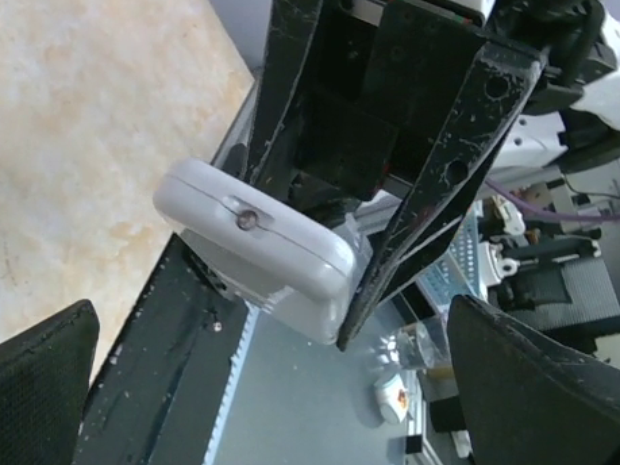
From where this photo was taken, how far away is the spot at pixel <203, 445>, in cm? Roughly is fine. 46 centimeters, roughly.
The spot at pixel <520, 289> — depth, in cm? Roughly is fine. I'd estimate 446 centimeters.
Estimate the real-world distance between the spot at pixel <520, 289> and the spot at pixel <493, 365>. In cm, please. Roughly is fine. The distance is about 462 centimeters.
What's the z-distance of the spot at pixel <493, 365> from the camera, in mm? Approximately 119 millimeters.
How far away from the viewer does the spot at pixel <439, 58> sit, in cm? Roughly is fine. 22 centimeters or so.
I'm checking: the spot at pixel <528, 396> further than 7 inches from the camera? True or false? false
